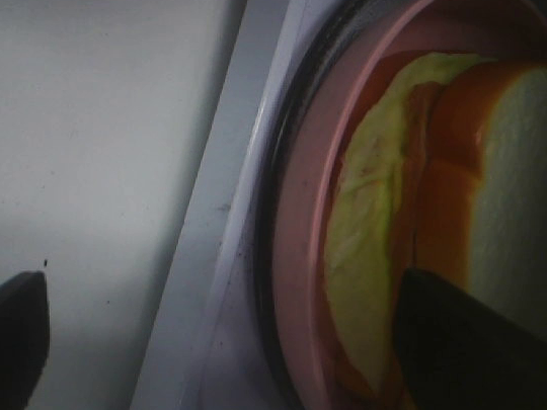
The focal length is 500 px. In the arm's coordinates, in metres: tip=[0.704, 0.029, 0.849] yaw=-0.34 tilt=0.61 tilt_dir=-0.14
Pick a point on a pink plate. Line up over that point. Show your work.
Pink plate: pixel (480, 15)
Spot straight below the gripper: (75, 203)
Offset right in the picture ≈ 0.163 m
Offset up in the picture ≈ 0.074 m
Picture right, in the arm's axes = (cos(yaw), sin(yaw)) = (cos(-0.34), sin(-0.34)) = (0.943, -0.333)
Picture up, in the arm's axes = (-sin(yaw), cos(yaw)) = (0.333, 0.943)
Move = offset right × picture right + offset up × picture up = 0.163 × (0.943, -0.333) + 0.074 × (0.333, 0.943) = (0.178, 0.016) m
Target = tip + move = (0.704, 0.029) + (0.178, 0.016) = (0.882, 0.045) m
Length of the move = √(0.178² + 0.016²) = 0.179 m
Lined up before moving (within 0.02 m)? 0.179 ≥ 0.02, so no
